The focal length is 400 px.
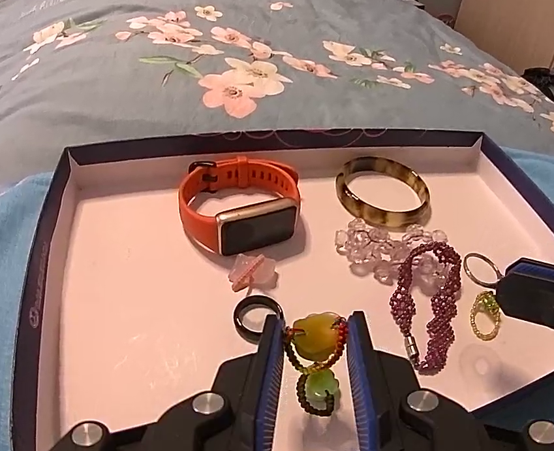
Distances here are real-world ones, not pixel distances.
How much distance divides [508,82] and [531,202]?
70.0 centimetres

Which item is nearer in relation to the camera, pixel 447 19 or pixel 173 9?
pixel 173 9

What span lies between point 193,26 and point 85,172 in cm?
53.9

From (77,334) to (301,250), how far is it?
4.75 inches

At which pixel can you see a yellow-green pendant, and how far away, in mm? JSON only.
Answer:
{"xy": [316, 338], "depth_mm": 121}

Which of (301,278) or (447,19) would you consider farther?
(447,19)

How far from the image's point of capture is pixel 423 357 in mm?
169

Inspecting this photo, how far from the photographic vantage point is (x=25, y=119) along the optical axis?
0.38 metres

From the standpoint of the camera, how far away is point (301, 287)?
194 millimetres

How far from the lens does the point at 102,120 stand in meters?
0.39

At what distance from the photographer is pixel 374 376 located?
3.47 inches

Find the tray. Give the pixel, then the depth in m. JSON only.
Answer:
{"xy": [44, 221], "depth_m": 0.172}

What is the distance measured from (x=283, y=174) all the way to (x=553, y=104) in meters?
0.81

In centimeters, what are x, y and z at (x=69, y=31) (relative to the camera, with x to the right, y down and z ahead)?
(-37.5, -33.8, 58.4)

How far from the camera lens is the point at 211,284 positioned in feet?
0.62

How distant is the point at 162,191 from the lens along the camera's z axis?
0.768 ft

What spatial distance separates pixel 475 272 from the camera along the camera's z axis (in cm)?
21.1

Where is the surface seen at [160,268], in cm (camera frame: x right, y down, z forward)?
(-5.8, 2.1, 19.4)

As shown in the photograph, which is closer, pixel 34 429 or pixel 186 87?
pixel 34 429
